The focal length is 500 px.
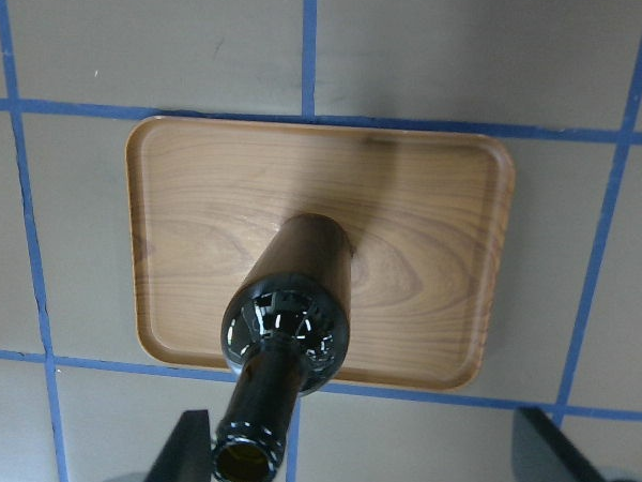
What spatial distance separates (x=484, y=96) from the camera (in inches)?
14.92

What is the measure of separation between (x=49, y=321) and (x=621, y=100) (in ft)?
1.722

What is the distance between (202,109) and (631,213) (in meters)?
0.353

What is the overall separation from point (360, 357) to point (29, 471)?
0.384 metres

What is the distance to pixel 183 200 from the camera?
0.421 metres

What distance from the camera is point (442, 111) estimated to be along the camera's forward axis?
385 mm

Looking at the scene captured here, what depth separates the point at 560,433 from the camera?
0.419 feet

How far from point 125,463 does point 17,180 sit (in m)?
0.302

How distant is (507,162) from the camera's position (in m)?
0.388

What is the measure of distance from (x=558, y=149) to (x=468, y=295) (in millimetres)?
137

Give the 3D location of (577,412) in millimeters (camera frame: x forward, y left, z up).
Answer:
(453, -235, -157)

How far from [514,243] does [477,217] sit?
0.127 feet

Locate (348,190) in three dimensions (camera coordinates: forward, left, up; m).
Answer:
(0.408, -0.022, 0.042)

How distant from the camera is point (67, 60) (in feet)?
1.298

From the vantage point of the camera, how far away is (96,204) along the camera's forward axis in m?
0.430

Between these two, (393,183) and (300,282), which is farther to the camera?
(393,183)

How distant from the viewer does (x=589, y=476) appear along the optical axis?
0.365 feet

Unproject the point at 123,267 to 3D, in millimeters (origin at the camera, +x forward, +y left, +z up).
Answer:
(446, 178, -24)

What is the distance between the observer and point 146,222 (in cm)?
42.9

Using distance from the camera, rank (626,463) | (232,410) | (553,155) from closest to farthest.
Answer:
(232,410) → (553,155) → (626,463)

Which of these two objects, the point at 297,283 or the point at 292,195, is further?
the point at 292,195

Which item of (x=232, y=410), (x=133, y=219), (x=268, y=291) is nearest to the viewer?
(x=232, y=410)

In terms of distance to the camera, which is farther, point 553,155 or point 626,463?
point 626,463
